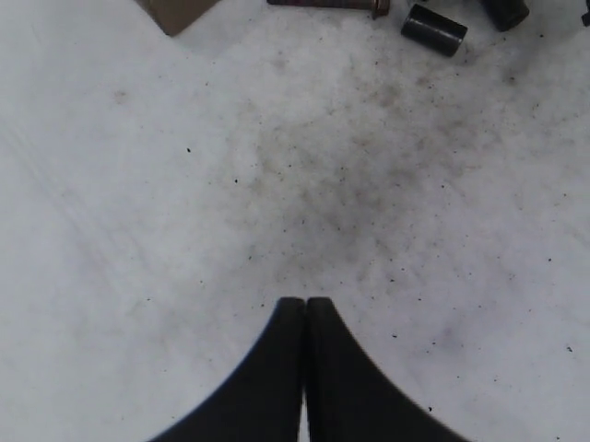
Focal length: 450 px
what depth is pixel [395, 350] at
(Unit: centimeters) Roughly is fine. -> Approx. 24 centimeters.
what depth is pixel [14, 334] at
(Unit: centimeters) Roughly is fine. -> Approx. 25 centimeters.
what depth is pixel [460, 420] at
(Unit: centimeters) Roughly is fine. -> Approx. 24 centimeters.
